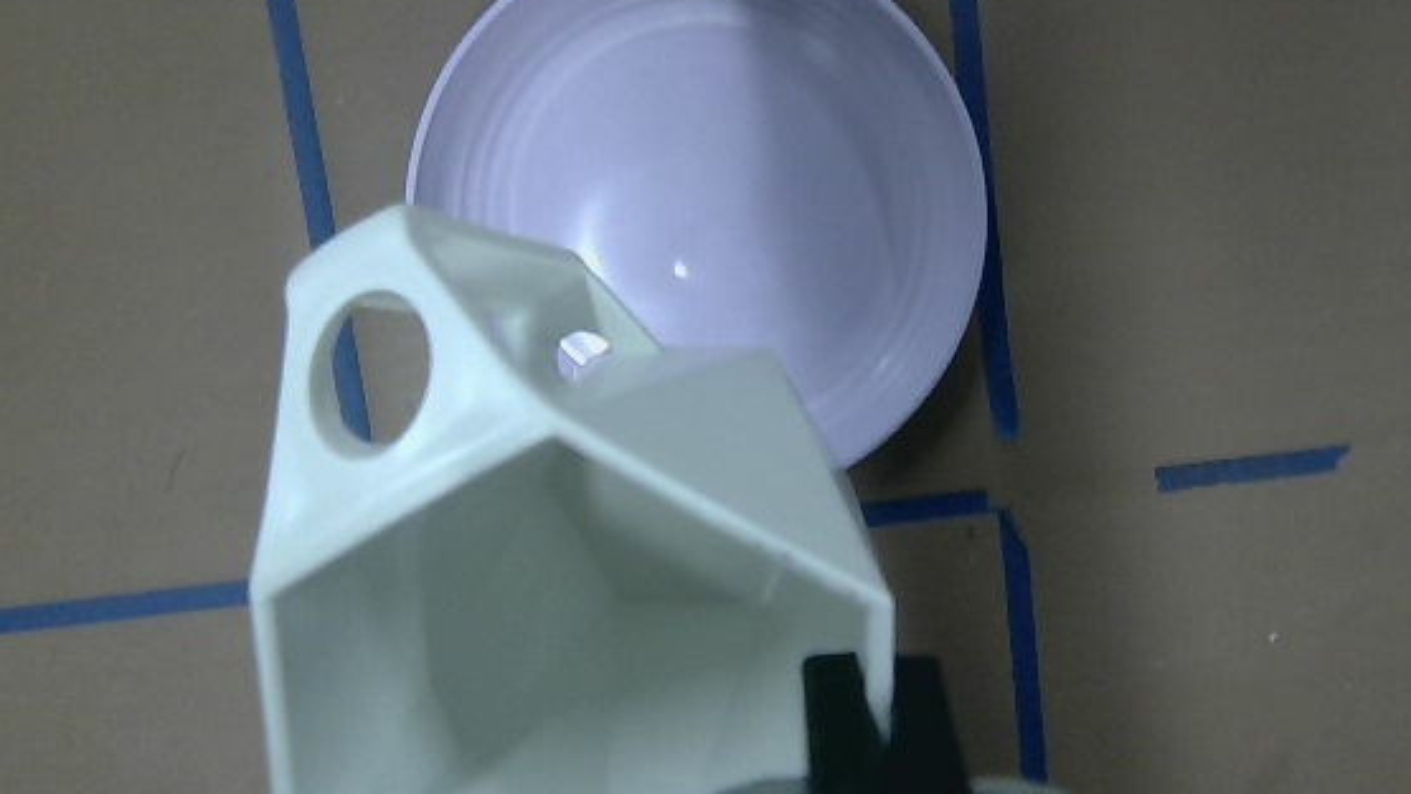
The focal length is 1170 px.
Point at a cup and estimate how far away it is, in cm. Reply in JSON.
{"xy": [557, 617], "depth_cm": 22.0}
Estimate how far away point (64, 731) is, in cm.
45.1
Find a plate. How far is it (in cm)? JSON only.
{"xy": [734, 158], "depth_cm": 41.9}
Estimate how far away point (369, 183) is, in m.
0.421
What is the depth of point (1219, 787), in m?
0.466
